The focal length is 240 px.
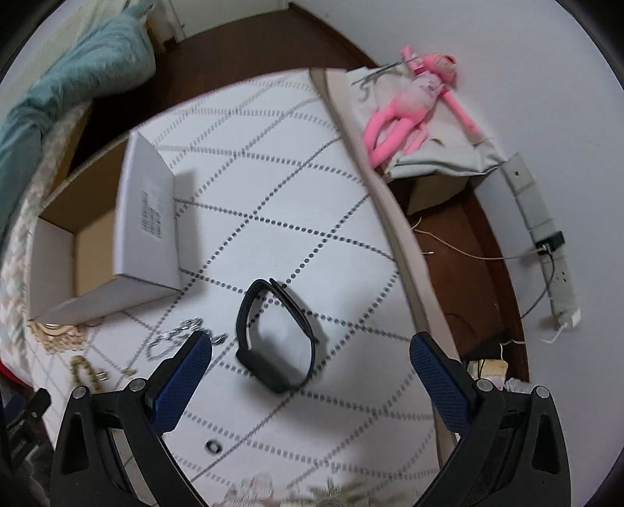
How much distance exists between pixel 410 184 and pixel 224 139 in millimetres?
409

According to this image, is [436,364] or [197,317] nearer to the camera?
[436,364]

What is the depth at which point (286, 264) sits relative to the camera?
168mm

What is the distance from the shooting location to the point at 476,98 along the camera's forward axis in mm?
377

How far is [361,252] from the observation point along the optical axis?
0.547 ft

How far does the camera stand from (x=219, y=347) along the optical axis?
0.157m

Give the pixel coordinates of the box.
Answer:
(105, 234)

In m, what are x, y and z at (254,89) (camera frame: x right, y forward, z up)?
(-0.063, 0.215, 0.198)

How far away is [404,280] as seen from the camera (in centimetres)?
16.9

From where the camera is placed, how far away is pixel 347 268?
16.5cm

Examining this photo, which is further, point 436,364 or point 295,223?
point 295,223

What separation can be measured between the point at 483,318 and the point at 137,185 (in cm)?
79.5

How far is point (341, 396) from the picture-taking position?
5.74 inches

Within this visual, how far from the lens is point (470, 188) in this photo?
56.2 cm

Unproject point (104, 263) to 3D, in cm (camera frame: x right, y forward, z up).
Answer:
(-20.4, 17.4, 0.1)

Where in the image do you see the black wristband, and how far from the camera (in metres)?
(275, 337), 0.157 metres

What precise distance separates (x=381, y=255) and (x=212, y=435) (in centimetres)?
19.0

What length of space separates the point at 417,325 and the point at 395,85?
0.664m

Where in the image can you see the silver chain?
[176, 337]

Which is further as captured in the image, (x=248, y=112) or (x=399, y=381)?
(x=248, y=112)
